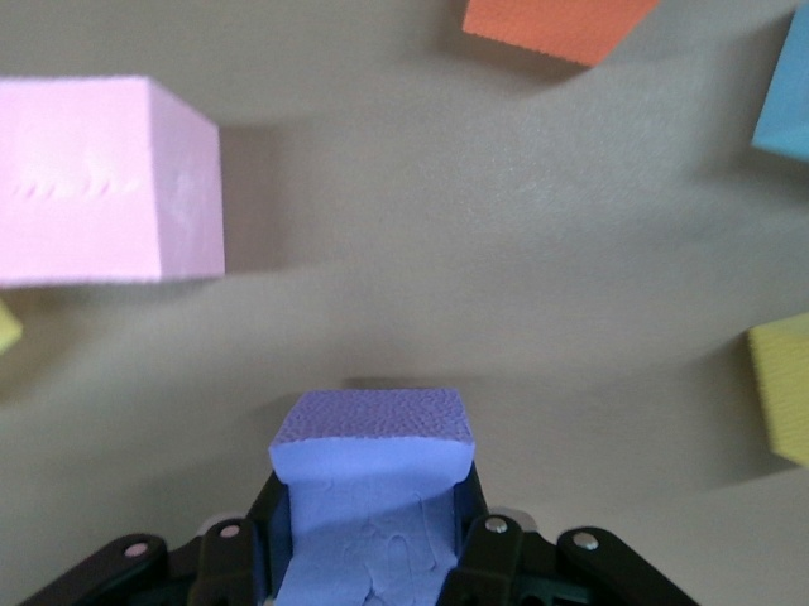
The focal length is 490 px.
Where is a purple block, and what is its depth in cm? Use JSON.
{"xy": [110, 182], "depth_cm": 15.0}
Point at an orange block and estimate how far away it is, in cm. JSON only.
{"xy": [574, 30], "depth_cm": 18.6}
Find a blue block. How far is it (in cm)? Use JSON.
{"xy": [781, 131], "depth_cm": 19.8}
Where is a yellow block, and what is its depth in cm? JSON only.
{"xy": [779, 344], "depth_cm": 20.3}
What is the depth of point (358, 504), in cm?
13.8
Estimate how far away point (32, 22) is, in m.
0.20
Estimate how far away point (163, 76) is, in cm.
20.7
